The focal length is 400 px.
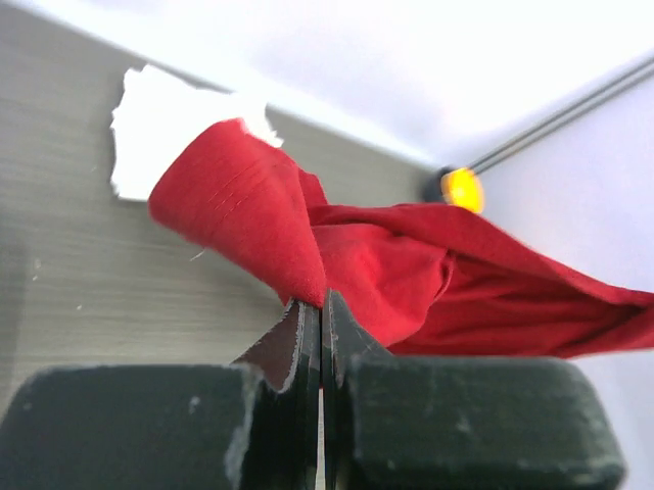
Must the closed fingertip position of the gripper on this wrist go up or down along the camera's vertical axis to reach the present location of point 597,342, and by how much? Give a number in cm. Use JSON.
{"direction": "down", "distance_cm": 3.4}

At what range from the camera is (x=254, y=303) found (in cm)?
59.1

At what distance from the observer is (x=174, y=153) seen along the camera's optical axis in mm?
532

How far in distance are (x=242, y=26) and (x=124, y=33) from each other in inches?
7.37

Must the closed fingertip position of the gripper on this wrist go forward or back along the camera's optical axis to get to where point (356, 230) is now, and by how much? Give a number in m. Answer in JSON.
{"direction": "forward", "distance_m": 0.068}

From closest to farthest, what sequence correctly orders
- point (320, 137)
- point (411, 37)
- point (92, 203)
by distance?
point (92, 203)
point (411, 37)
point (320, 137)

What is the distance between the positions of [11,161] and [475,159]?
962 millimetres

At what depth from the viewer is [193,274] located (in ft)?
1.815

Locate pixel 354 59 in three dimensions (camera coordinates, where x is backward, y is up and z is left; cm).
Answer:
(-72.3, 34.0, -4.7)

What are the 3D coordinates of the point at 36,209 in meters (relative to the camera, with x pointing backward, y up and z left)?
(-0.469, 0.044, 0.344)

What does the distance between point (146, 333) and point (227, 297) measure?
118 millimetres

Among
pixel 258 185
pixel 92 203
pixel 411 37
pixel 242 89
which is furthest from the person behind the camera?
pixel 242 89

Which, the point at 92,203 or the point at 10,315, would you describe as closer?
the point at 10,315

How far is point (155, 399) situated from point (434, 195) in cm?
92.7

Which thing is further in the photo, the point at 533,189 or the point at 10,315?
the point at 533,189

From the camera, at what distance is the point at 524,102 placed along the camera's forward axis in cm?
85.8

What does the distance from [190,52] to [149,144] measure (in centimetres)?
25.4

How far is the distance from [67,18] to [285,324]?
71.8 centimetres

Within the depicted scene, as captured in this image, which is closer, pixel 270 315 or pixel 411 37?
pixel 270 315

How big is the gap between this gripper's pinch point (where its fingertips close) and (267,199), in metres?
0.046

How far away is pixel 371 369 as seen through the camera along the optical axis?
35 mm

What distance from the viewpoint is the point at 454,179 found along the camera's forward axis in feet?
2.945

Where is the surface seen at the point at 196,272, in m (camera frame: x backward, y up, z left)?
(-0.557, -0.034, 0.182)

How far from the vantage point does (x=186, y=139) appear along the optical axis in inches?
21.77

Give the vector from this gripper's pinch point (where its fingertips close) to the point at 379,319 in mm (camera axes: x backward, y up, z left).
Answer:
(-52, -18, -29)

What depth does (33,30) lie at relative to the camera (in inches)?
21.86

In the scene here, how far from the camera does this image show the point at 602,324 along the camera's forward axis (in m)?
0.218
